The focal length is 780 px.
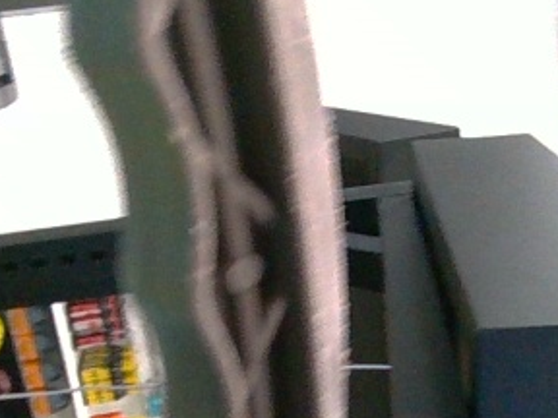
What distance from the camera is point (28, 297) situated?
65.7cm

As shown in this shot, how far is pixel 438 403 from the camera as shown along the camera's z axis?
30.3cm

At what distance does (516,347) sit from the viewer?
27.6 centimetres

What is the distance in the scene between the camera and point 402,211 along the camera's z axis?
58.9 centimetres

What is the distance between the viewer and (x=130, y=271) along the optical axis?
0.070 m
